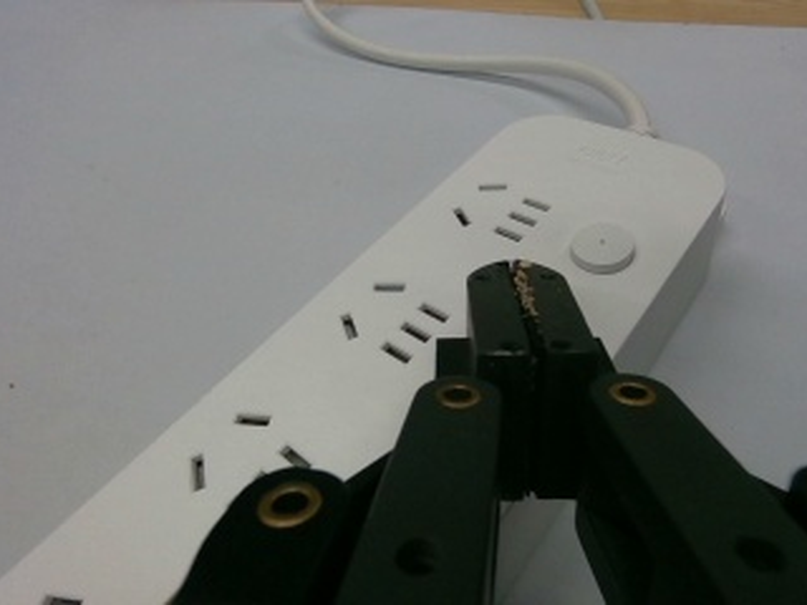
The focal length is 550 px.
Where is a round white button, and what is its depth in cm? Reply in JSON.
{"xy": [603, 248], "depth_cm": 12.6}
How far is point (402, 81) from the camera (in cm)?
26.8
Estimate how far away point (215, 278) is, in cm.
19.0
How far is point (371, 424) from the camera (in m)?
0.106
